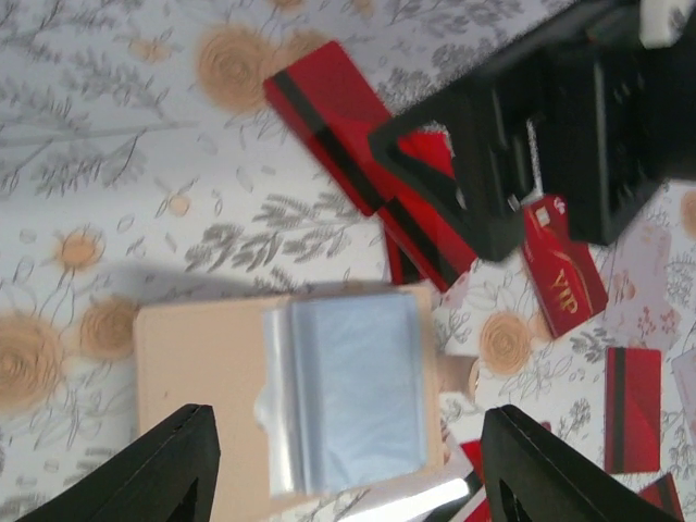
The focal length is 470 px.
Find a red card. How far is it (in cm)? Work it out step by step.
Location: (634, 363)
Edges: (632, 348), (632, 472)
Size in pixels = 472 - 348 = 124 px
True size ~ 8.5 cm
Depth = focal length * true size / size in pixels = 470 * 8.5 / 124 = 32.2 cm
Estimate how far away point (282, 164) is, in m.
0.247
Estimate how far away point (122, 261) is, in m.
0.215
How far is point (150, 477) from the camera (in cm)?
6.5
